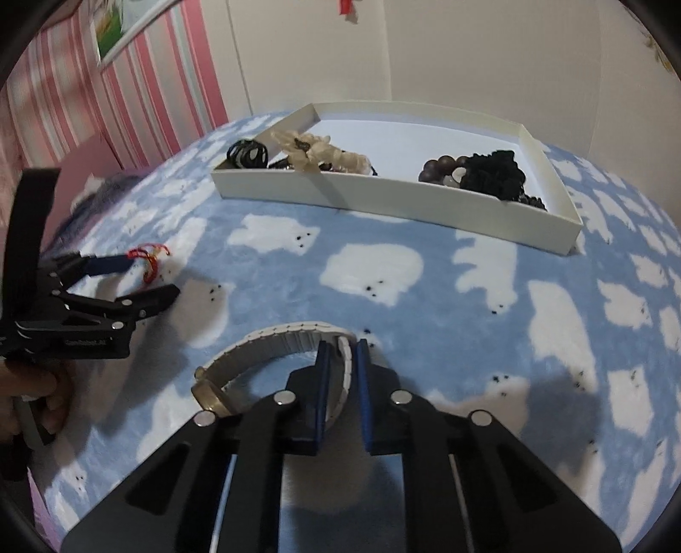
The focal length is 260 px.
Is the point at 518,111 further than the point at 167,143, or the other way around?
the point at 167,143

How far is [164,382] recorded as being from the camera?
0.401 feet

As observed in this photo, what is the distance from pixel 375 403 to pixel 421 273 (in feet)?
0.32

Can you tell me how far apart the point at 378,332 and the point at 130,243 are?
27.9 cm

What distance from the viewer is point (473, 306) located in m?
0.14

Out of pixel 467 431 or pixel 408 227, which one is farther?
pixel 408 227

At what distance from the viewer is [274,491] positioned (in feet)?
0.14

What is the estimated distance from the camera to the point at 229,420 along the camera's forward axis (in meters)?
0.07

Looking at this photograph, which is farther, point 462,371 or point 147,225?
point 147,225

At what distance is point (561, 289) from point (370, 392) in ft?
0.50

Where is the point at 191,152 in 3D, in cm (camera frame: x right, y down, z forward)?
(-27.3, -23.2, 38.2)

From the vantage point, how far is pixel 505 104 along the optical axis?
0.30m

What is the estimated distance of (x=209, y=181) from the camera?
0.28m

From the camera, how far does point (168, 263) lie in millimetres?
191

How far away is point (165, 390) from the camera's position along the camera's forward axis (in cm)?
11.9

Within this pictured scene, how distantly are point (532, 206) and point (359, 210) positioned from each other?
142 mm

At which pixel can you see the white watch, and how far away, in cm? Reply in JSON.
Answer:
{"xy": [294, 340], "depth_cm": 12.4}

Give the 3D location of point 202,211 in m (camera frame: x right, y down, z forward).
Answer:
(-0.141, -0.070, 0.234)
